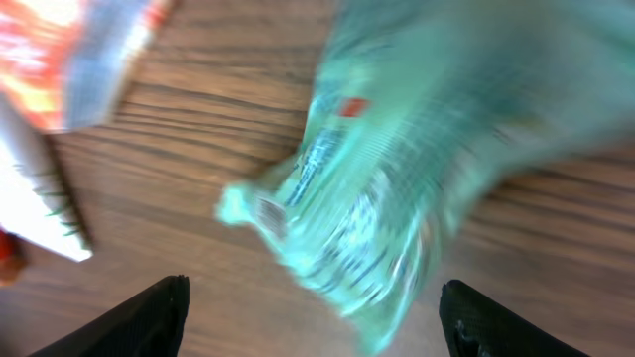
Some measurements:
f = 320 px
(1) Distance and direction, both horizontal and vertical, from the gripper's aim to the package at pixel (73, 41)?
A. right: 79mm, up: 68mm
B. left: 79mm, down: 68mm
C. left: 79mm, up: 68mm
D. right: 79mm, down: 68mm
Solution: C
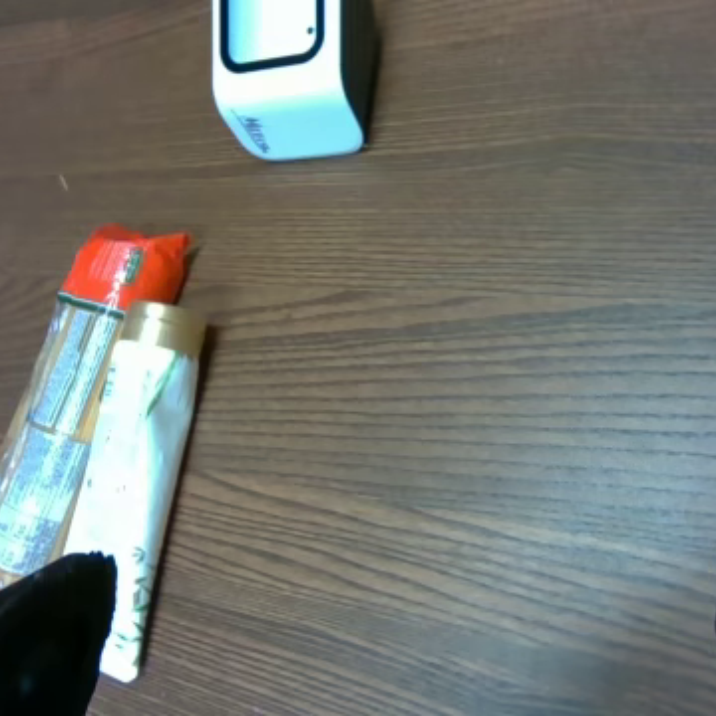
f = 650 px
(2) Distance and direction, both horizontal and vertical, from the gripper's aim to the small white box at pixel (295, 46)?
A. right: 74mm, up: 80mm
B. left: 74mm, down: 80mm
C. left: 74mm, up: 80mm
D. right: 74mm, down: 80mm
Solution: C
